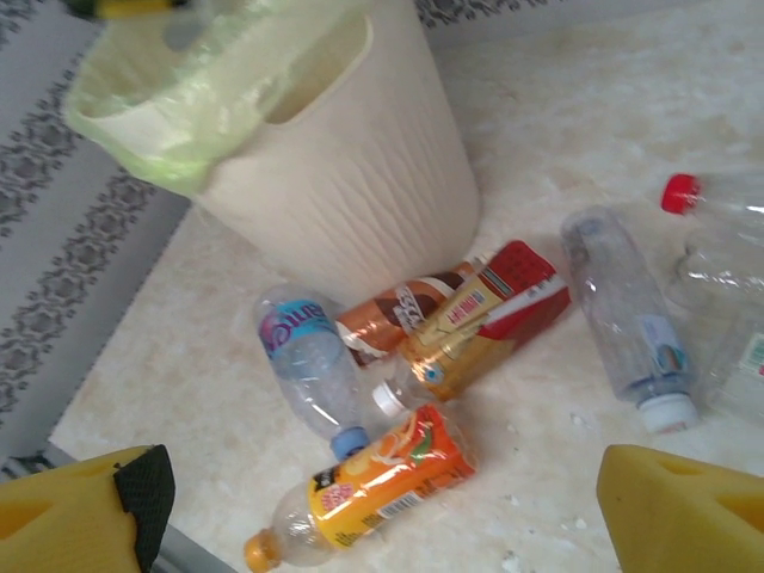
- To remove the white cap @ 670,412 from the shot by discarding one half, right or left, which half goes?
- right
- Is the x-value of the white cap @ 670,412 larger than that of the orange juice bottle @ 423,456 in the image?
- yes
